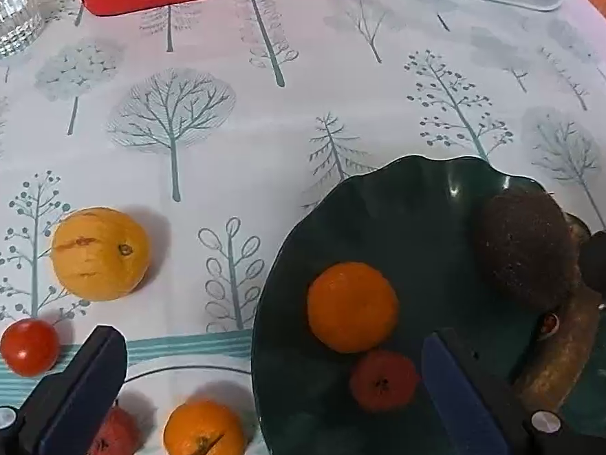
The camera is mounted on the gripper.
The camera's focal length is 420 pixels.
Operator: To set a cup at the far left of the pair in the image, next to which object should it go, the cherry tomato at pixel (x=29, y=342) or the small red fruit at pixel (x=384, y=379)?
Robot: the cherry tomato
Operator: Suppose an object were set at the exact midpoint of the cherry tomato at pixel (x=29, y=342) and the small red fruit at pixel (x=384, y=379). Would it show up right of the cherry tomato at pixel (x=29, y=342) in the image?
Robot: yes
